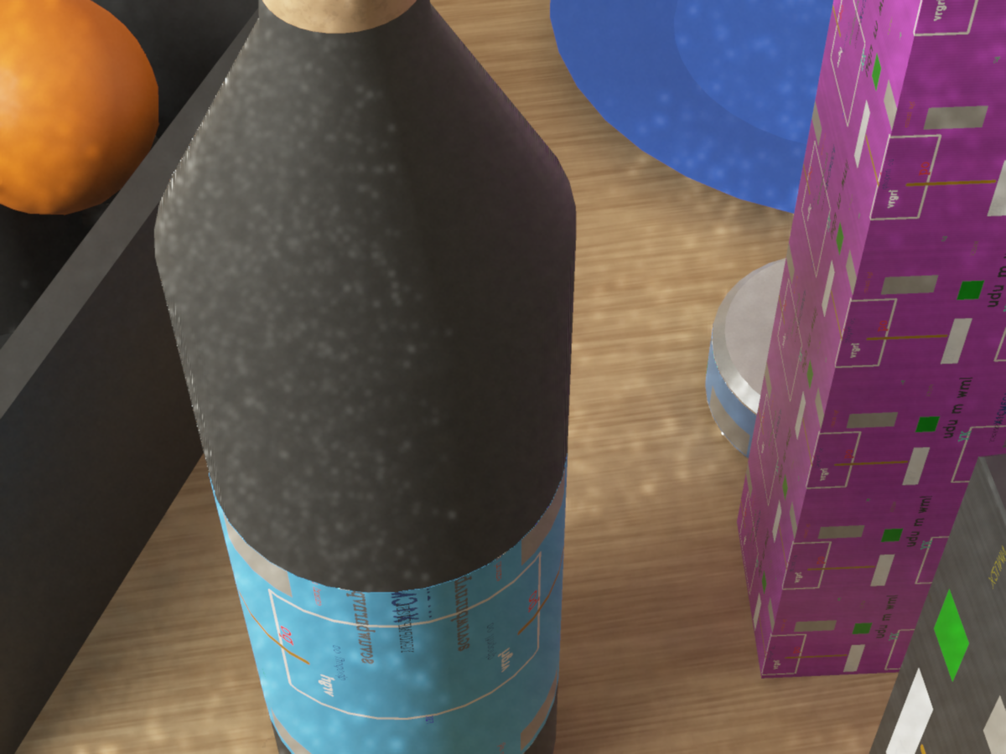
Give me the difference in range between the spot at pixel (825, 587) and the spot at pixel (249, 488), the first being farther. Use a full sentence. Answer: Along the depth axis, the spot at pixel (825, 587) lies beyond the spot at pixel (249, 488) by 13.1 centimeters.
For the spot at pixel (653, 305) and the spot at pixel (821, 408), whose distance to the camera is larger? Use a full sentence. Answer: Comparing the spot at pixel (821, 408) and the spot at pixel (653, 305), the more distant object is the spot at pixel (653, 305).
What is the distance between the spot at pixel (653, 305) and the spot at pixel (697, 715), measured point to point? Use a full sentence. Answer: The spot at pixel (697, 715) lies at a distance from the spot at pixel (653, 305) of about 17.1 centimeters.
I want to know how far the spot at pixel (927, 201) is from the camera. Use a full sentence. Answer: From where the picture was taken, the spot at pixel (927, 201) is about 37.4 centimeters away.
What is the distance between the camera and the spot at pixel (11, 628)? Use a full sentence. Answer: From the lens, the spot at pixel (11, 628) is about 50.5 centimeters away.
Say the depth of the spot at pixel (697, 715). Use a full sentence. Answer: Along the camera's viewing axis, the spot at pixel (697, 715) is 53.9 centimeters out.
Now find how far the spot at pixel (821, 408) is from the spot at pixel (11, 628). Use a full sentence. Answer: The straight-line distance between the spot at pixel (11, 628) and the spot at pixel (821, 408) is 24.7 centimeters.
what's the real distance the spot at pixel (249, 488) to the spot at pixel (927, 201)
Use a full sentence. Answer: A straight line from the spot at pixel (249, 488) to the spot at pixel (927, 201) would be 16.2 centimeters long.
